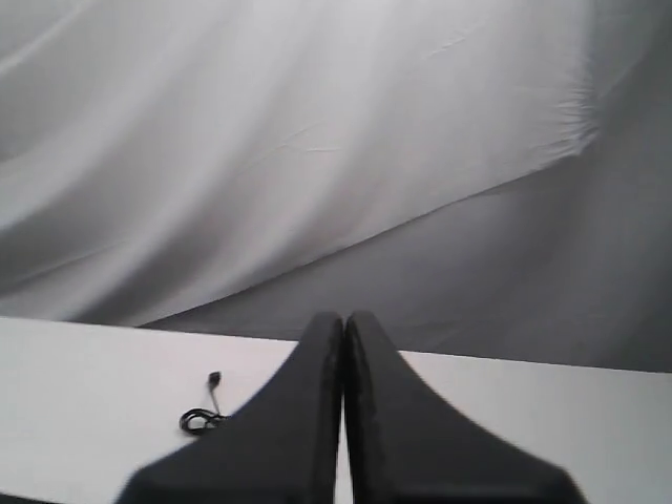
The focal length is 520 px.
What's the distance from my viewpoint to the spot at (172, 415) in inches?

23.7 inches

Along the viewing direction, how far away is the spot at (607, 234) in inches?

33.3 inches

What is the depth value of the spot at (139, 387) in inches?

25.8 inches

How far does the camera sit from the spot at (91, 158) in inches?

37.8 inches

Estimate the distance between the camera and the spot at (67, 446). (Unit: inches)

22.3 inches

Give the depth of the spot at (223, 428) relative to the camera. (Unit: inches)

2.7 inches

